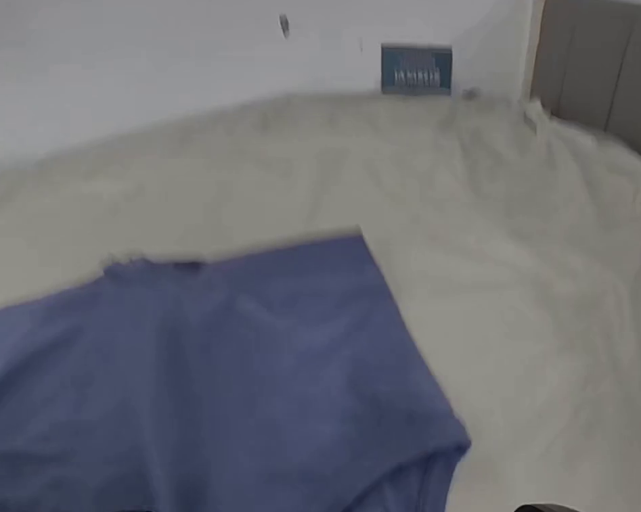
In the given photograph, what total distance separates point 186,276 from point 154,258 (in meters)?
0.08

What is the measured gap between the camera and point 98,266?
0.37 metres

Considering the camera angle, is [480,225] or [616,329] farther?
[480,225]

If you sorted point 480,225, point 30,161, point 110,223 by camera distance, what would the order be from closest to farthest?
point 480,225
point 110,223
point 30,161

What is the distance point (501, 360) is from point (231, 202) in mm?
331

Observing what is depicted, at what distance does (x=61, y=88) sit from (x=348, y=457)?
1.10 m

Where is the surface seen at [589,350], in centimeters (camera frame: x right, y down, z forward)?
(20.2, 6.3, 23.6)

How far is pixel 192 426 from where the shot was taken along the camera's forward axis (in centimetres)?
22.3

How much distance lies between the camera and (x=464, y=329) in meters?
0.27

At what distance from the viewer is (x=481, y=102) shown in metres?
0.74

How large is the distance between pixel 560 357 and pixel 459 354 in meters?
0.08

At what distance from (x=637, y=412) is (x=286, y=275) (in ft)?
0.97

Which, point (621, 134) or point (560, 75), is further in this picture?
point (560, 75)

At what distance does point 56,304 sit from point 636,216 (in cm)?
65.4

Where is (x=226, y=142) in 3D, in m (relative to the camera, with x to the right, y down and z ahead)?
(-0.154, -0.192, 0.617)

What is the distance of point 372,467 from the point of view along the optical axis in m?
0.19

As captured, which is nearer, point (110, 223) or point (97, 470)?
point (97, 470)

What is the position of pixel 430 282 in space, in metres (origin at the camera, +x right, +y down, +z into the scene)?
(0.089, 0.020, 0.305)

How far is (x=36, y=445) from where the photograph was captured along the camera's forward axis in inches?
8.27

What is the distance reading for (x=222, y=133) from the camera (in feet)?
2.18

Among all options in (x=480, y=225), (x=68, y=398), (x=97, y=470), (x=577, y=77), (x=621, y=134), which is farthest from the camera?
(x=577, y=77)

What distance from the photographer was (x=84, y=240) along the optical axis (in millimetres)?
423

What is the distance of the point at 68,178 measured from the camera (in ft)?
2.06
